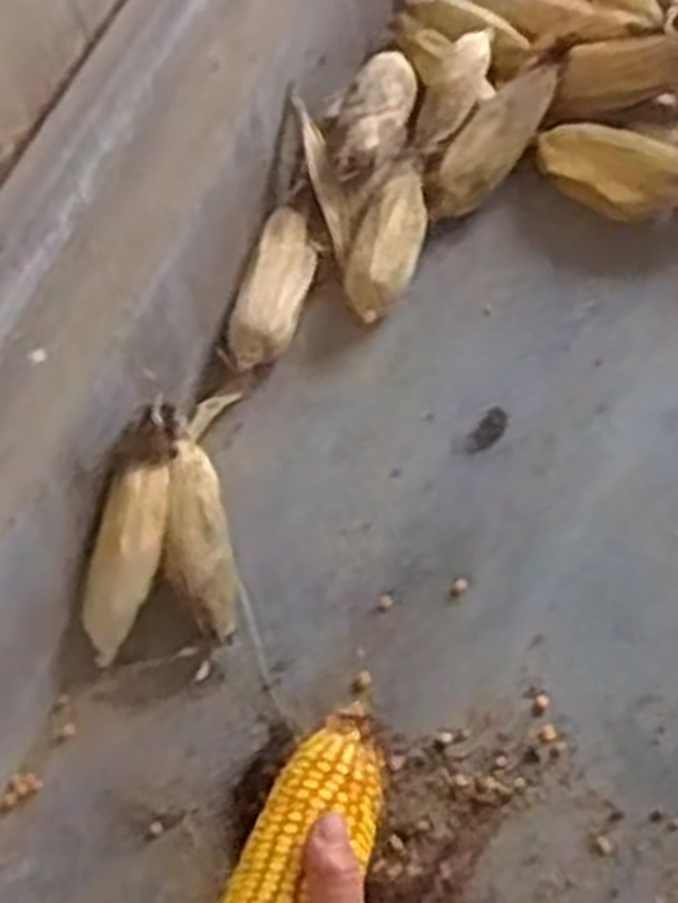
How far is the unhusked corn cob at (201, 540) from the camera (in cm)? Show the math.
Edge pixels: (184, 437), (218, 641)
True span ≈ 17.2 cm
Span in pixels = √((218 − 184)² + (641 − 437)²) = 207 px
Focal length ≈ 1290 px
Depth = focal length × true span ÷ span in pixels = 1290 × 17.2 ÷ 207 = 107.2 cm
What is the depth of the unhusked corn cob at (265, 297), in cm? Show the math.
Edge pixels: (299, 211), (243, 370)
True span ≈ 16.0 cm
Span in pixels = √((299 − 243)² + (370 − 211)²) = 169 px
Depth = focal length × true span ÷ span in pixels = 1290 × 16.0 ÷ 169 = 122.1 cm
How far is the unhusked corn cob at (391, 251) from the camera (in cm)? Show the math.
Edge pixels: (413, 161), (361, 319)
True span ≈ 16.0 cm
Span in pixels = √((413 − 361)² + (319 − 161)²) = 166 px
Depth = focal length × true span ÷ span in pixels = 1290 × 16.0 ÷ 166 = 124.3 cm
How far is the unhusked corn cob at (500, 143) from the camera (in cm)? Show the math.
Edge pixels: (551, 64), (433, 221)
True span ≈ 19.7 cm
Span in pixels = √((551 − 433)² + (221 − 64)²) = 196 px
Depth = focal length × true span ÷ span in pixels = 1290 × 19.7 ÷ 196 = 129.7 cm
